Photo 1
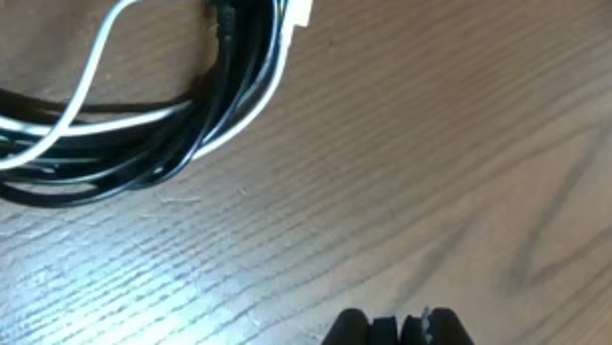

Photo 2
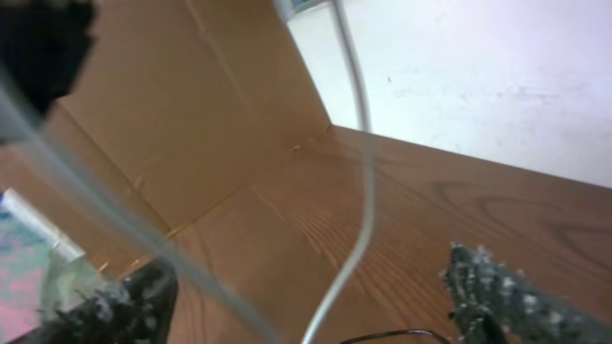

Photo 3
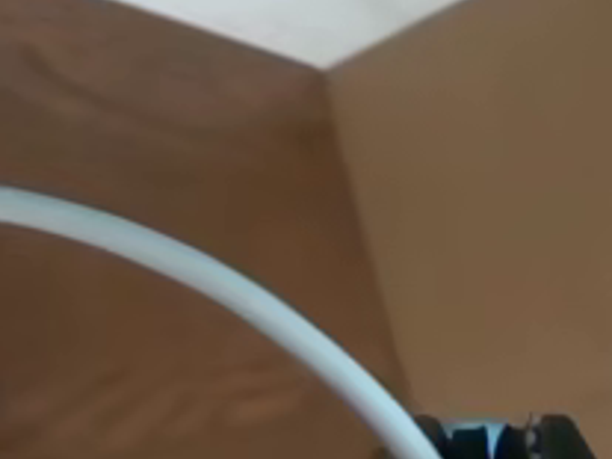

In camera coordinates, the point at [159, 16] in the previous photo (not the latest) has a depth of 758mm.
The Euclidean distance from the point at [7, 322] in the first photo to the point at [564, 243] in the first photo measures 253mm.
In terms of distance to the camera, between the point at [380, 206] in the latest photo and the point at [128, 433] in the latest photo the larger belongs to the point at [380, 206] in the latest photo.
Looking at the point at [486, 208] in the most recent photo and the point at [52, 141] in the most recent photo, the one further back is the point at [486, 208] in the most recent photo.
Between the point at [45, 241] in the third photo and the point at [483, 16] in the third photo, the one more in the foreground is the point at [45, 241] in the third photo.
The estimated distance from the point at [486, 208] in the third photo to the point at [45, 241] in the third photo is 434mm.
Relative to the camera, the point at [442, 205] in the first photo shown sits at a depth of 291mm.
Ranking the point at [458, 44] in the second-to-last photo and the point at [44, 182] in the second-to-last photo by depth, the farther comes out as the point at [44, 182] in the second-to-last photo.
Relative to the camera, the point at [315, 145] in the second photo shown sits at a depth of 984mm.
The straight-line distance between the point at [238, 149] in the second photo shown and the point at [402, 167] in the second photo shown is 482mm.
